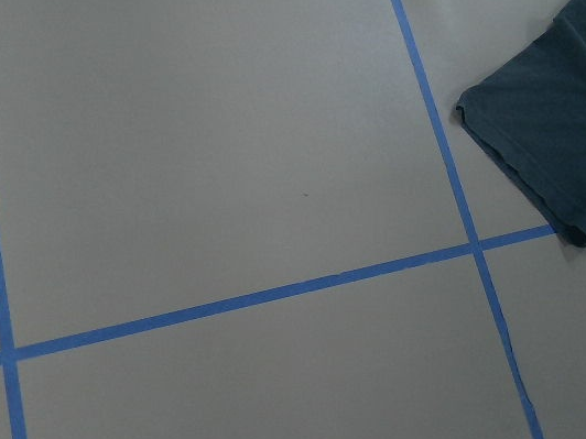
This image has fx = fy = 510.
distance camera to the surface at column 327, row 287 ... 44.0 cm.
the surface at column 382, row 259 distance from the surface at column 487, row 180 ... 13.4 cm.
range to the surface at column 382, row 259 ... 45.4 cm.
